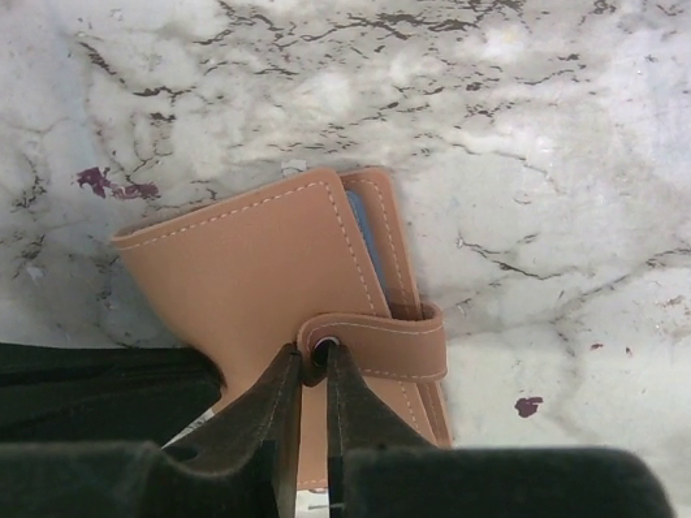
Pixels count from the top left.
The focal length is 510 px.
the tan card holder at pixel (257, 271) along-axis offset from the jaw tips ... 13 millimetres.
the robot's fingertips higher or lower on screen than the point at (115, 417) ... Higher.
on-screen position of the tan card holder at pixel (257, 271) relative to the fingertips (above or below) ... Above.
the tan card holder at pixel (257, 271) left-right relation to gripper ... Left.
